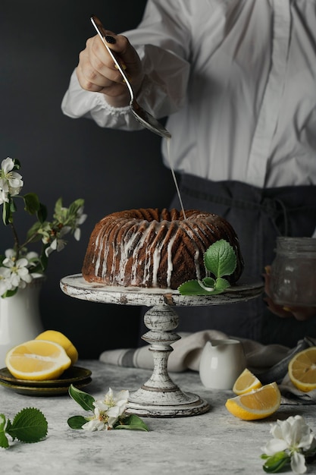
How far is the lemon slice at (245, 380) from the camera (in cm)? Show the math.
Edge pixels: (254, 374), (235, 394)
Real size ≈ 3.7 cm
Apparent size = √((254 - 235)² + (394 - 374)²) = 28 px
Focal length ≈ 1240 px
Distance from the camera = focal length × real size / apparent size = 1240 × 3.7 / 28 = 163.9 cm
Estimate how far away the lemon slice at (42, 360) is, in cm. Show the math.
Edge pixels: (5, 360), (70, 360)
Real size ≈ 9.2 cm
Apparent size = 70 - 5 = 65 px
Distance from the camera = focal length × real size / apparent size = 1240 × 9.2 / 65 = 175.5 cm
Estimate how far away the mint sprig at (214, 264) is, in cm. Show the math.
Edge pixels: (225, 240), (183, 295)
Real size ≈ 8.8 cm
Apparent size = √((225 - 183)² + (295 - 240)²) = 69 px
Distance from the camera = focal length × real size / apparent size = 1240 × 8.8 / 69 = 158.1 cm
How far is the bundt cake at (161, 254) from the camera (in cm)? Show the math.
Edge pixels: (85, 252), (243, 260)
Real size ≈ 20.5 cm
Apparent size = √((243 - 85)² + (260 - 252)²) = 158 px
Distance from the camera = focal length × real size / apparent size = 1240 × 20.5 / 158 = 160.9 cm
